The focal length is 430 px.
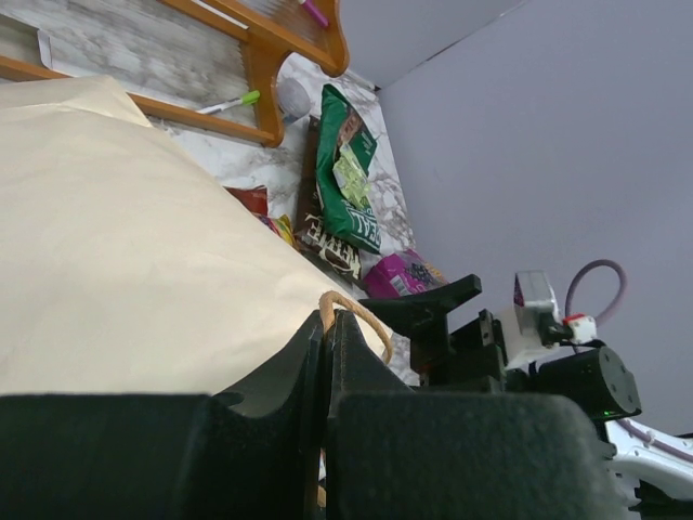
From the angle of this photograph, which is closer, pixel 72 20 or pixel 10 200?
pixel 10 200

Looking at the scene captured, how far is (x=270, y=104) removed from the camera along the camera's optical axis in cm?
61.9

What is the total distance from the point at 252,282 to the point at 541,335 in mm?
230

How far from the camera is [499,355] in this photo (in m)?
0.350

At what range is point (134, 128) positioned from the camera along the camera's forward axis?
0.296 metres

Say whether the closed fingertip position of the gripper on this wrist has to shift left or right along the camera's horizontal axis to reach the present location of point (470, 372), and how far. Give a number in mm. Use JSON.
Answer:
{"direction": "right", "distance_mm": 110}

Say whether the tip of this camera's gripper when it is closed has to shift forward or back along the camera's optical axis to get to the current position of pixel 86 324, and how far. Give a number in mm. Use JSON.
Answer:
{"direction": "forward", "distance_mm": 26}

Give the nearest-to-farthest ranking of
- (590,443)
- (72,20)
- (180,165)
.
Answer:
(590,443), (180,165), (72,20)

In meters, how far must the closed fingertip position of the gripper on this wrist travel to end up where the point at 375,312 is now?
0.273

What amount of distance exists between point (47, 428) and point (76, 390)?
15.6cm

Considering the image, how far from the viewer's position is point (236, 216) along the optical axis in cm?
28.8

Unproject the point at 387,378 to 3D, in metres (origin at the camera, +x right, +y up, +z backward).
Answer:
(0.007, -0.023, -0.085)

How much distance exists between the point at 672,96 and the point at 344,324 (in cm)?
86.9

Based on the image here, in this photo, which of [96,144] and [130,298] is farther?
[96,144]

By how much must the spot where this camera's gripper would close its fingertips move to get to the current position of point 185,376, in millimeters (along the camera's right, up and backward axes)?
(-64, -29, -33)

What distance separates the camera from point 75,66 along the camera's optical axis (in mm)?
432

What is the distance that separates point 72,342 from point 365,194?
56.8cm

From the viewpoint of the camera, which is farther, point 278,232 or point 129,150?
point 278,232

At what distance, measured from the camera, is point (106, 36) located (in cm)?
47.0

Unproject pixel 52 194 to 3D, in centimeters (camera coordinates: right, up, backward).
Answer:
(-14.6, 3.5, -20.6)

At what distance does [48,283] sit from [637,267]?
33.73 inches

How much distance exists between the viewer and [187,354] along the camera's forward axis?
0.187 m

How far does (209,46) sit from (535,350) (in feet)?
1.893

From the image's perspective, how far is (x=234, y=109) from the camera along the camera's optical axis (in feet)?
1.972

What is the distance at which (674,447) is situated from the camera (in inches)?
18.25

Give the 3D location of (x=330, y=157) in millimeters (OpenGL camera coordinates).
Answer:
(-30, 162, -636)

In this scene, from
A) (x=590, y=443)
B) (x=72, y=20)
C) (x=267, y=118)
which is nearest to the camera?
(x=590, y=443)
